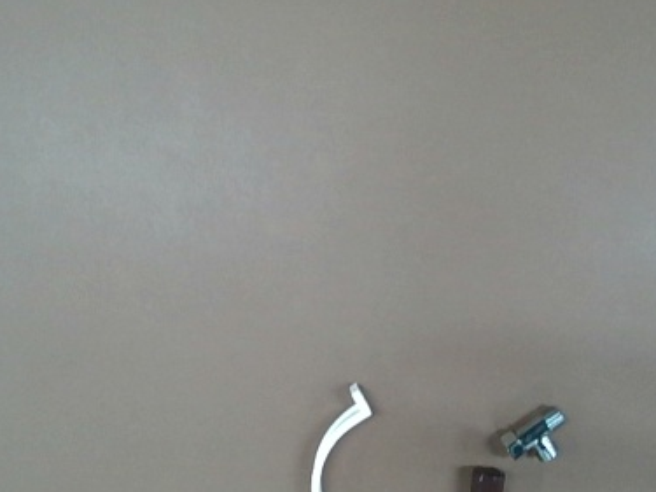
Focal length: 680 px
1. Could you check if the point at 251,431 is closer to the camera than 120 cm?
yes
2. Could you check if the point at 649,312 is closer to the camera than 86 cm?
yes
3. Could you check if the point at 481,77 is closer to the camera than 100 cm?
yes
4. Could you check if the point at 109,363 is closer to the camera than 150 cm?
yes
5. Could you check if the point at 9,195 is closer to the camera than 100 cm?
yes
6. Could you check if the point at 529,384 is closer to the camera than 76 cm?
yes
